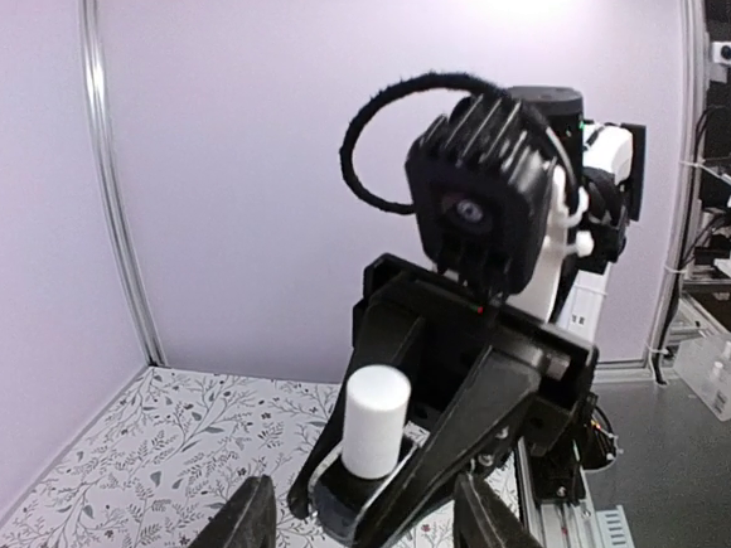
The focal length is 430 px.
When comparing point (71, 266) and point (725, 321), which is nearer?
point (71, 266)

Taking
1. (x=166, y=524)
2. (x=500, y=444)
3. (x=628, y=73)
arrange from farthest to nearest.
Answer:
(x=628, y=73)
(x=166, y=524)
(x=500, y=444)

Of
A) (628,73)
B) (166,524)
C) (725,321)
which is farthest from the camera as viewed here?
(725,321)

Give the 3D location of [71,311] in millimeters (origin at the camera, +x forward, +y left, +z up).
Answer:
(639, 522, -66)

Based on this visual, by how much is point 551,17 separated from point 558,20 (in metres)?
0.013

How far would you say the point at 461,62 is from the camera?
57.0 centimetres

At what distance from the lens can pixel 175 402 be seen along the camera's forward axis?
0.699 metres

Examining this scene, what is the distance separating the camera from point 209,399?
2.313 ft

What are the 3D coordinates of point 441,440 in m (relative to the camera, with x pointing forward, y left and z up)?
(0.124, -0.023, -0.051)

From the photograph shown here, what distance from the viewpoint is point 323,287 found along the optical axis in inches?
29.17

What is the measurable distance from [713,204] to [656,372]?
31.9 centimetres

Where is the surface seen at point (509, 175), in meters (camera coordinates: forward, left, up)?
(0.090, -0.032, 0.022)

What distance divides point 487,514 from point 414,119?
2.002 ft

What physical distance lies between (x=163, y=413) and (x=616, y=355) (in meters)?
0.826

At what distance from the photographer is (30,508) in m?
0.437

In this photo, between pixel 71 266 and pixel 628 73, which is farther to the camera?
pixel 71 266

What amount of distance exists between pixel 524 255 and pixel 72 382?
79.1 centimetres

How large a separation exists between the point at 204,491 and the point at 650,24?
95.1 cm

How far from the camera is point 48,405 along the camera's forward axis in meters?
0.564

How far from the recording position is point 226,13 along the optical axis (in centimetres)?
59.0

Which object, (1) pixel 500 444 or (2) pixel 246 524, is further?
(1) pixel 500 444

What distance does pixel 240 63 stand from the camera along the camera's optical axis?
2.033 ft

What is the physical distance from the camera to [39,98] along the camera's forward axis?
53.9 centimetres
